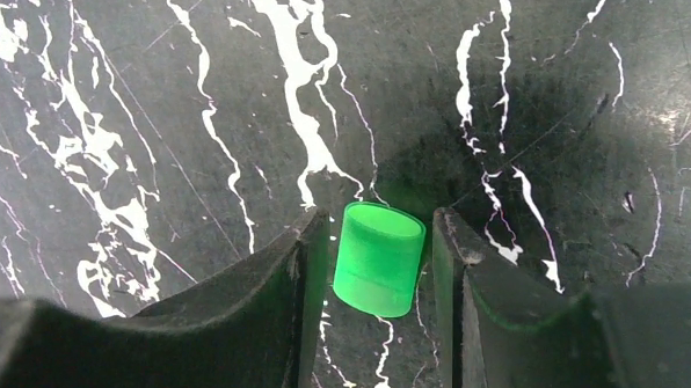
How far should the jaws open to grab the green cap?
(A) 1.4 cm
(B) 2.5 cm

(B)

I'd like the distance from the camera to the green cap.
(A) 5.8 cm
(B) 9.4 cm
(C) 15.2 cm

(C)

